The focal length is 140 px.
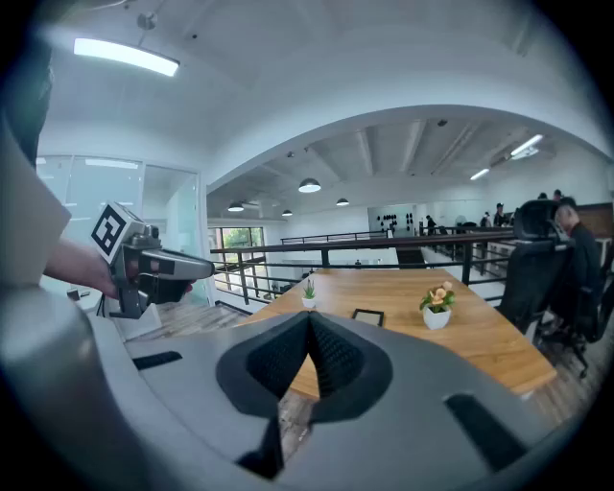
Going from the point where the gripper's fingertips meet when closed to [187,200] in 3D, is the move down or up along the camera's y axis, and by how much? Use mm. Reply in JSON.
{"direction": "up", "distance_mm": 768}

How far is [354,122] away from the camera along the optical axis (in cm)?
112.1

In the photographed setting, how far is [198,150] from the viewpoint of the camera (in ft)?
6.278

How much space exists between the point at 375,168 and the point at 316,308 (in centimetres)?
570.6

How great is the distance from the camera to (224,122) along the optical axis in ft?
5.407

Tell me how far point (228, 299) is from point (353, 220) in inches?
204.98

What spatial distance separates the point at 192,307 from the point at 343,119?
11.332ft

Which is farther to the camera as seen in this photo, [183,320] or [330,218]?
[330,218]

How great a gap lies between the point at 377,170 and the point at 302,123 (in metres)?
4.751

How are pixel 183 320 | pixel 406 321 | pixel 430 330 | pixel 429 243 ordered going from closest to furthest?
pixel 430 330 < pixel 406 321 < pixel 429 243 < pixel 183 320

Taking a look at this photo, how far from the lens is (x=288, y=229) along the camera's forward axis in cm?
669.5

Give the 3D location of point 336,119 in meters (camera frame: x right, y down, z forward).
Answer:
(0.261, -1.154, 1.121)

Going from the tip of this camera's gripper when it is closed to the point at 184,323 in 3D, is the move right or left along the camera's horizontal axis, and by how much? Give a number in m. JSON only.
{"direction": "left", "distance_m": 1.780}

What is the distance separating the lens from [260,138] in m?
1.560

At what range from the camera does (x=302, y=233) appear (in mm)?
6563

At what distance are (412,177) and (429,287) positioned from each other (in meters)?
5.968

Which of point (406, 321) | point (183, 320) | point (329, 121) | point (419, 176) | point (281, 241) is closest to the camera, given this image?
point (406, 321)

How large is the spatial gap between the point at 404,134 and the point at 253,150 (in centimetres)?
377.4

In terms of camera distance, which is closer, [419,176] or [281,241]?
[419,176]

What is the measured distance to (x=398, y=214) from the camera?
5.411 metres

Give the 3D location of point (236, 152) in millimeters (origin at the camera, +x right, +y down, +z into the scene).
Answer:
(-1044, -1278, 1779)

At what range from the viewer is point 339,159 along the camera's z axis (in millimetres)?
4147

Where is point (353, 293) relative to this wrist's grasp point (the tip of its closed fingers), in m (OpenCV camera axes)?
(0.235, 0.215, 0.587)

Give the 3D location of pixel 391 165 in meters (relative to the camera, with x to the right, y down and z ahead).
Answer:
(2.981, -2.719, 4.430)

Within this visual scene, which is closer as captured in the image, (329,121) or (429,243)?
(429,243)

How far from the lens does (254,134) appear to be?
63.32 inches

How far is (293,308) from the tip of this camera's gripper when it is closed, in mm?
560
